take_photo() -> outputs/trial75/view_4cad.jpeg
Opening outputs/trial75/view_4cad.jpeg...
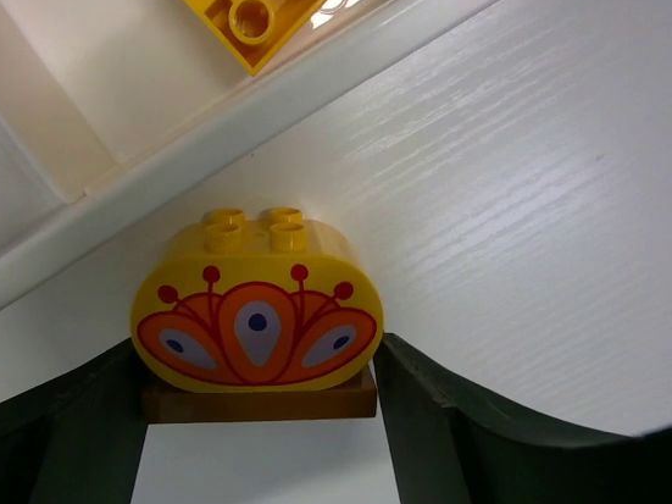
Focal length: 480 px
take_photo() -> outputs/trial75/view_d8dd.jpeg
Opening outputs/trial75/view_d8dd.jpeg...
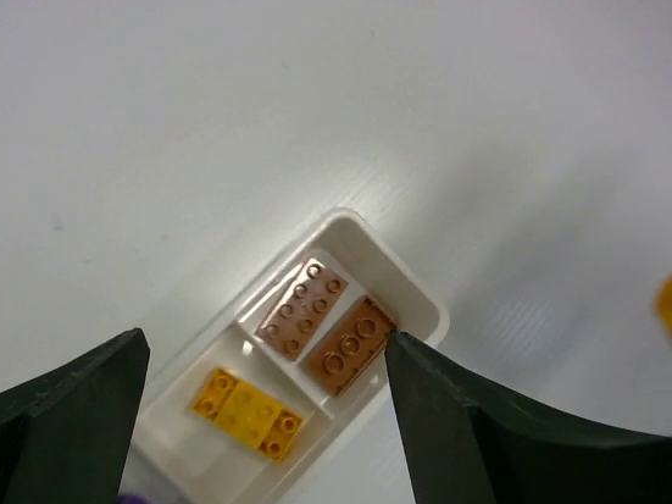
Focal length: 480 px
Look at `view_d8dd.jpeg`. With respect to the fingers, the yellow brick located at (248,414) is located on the left.
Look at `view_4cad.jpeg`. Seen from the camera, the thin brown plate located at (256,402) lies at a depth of 5 in.
